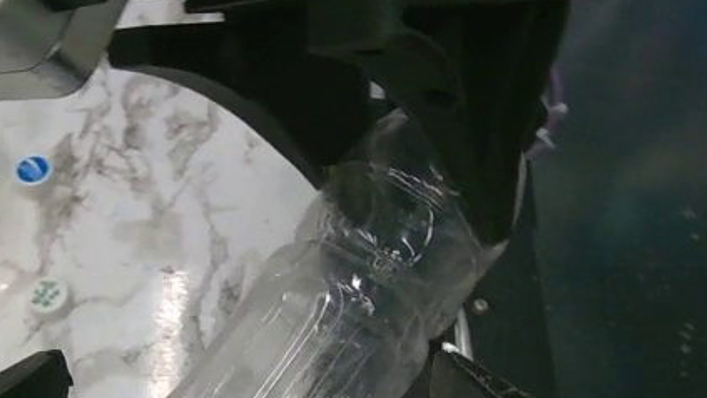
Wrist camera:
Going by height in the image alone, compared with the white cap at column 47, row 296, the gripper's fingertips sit lower.
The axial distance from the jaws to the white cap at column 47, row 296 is 20 cm.
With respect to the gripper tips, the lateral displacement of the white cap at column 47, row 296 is 15 cm left.
